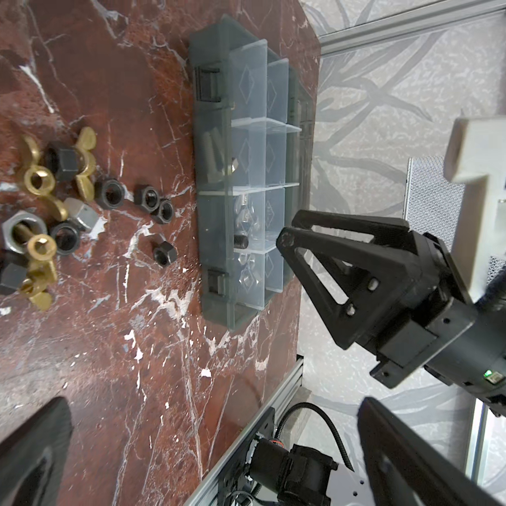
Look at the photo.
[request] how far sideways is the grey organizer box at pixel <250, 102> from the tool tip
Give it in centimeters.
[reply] right 4.0 centimeters
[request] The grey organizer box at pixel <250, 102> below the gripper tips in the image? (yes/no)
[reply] no
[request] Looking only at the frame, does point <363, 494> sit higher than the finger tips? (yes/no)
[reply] no
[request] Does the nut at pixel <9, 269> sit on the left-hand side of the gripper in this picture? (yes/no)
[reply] yes
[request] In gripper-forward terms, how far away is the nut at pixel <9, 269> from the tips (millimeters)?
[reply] 75 millimeters
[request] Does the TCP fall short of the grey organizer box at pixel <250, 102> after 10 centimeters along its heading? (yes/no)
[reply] yes
